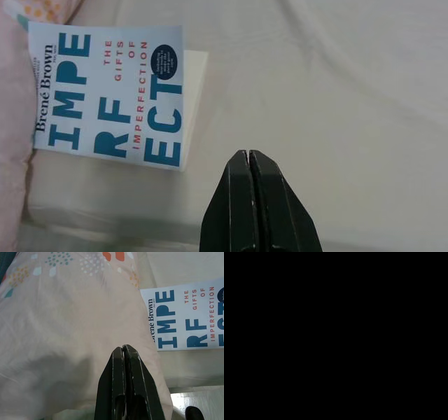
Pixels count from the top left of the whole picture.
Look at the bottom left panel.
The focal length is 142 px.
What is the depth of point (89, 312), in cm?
25.4
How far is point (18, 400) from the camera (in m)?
0.253
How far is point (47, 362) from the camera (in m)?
0.228
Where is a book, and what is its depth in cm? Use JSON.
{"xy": [185, 318], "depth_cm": 31.6}
